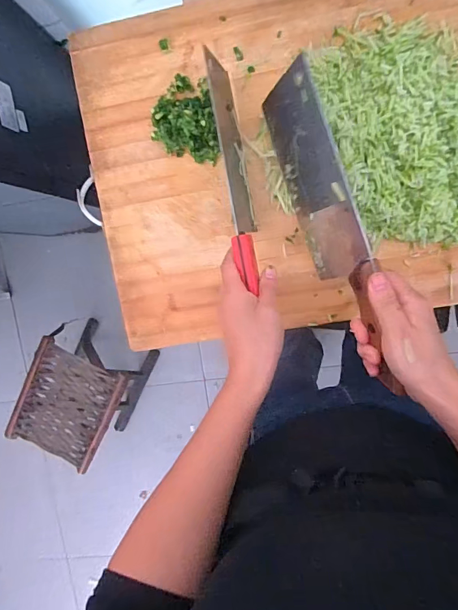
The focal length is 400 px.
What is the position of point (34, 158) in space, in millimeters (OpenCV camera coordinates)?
(-316, -238, 653)

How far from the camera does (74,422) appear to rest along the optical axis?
1.073 metres

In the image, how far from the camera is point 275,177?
0.442 m

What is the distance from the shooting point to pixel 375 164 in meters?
0.414

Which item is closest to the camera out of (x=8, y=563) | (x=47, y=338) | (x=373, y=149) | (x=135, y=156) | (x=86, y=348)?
(x=373, y=149)

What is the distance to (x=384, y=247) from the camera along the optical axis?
1.448 feet

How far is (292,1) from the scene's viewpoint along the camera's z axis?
0.419 m

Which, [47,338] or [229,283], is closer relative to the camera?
[229,283]

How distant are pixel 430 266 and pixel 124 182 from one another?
1.170ft

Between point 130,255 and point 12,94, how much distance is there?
1.229 feet

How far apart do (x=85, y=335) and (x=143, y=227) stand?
90.0 centimetres

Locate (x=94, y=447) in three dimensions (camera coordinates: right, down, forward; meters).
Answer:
(-0.352, 0.373, 1.051)

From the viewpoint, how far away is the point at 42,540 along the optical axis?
64.97 inches

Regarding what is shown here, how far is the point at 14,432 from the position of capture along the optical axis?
1061mm

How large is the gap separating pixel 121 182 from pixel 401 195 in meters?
0.308

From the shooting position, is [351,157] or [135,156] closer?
[351,157]

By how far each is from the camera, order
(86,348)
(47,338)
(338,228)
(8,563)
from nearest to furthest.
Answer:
(338,228) → (47,338) → (86,348) → (8,563)

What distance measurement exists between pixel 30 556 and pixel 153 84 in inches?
74.16

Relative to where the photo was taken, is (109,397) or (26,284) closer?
(109,397)

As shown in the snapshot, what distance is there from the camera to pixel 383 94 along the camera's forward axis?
1.324ft

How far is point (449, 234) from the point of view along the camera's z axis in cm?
42.4

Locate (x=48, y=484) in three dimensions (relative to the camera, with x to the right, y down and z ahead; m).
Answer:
(-0.734, 0.731, 1.636)

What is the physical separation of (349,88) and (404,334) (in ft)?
0.845
